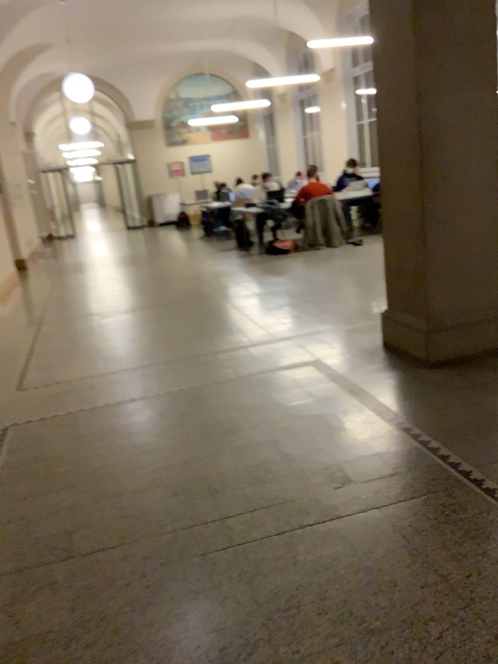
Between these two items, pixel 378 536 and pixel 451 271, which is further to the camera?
pixel 451 271

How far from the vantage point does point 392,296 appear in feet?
13.7

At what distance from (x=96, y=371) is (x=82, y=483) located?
1.79m

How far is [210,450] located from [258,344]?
1790 mm

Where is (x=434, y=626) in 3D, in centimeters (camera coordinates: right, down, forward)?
(55, 87, 177)

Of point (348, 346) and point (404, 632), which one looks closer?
point (404, 632)

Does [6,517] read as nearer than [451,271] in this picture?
Yes

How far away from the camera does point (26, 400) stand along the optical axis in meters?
4.17

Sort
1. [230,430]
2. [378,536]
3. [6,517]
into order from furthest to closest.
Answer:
[230,430] → [6,517] → [378,536]

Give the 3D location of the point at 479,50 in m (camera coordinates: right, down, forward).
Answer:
(1.34, -1.64, 3.50)

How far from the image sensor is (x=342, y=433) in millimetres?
3092

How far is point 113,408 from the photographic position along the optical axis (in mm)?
3841

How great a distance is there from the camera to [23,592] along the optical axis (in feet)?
7.05

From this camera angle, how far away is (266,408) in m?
3.54

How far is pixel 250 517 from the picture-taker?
2446mm

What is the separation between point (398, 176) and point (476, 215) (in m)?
0.53

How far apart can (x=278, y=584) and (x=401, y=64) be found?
2.97m

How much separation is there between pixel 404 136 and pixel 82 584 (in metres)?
2.99

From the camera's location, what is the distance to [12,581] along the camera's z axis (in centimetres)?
222

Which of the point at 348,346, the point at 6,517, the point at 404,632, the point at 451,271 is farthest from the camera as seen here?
the point at 348,346

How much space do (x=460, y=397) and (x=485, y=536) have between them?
1.30m

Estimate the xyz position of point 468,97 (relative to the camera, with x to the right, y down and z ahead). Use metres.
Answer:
(1.29, -1.38, 3.55)

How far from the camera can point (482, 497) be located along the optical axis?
2355mm
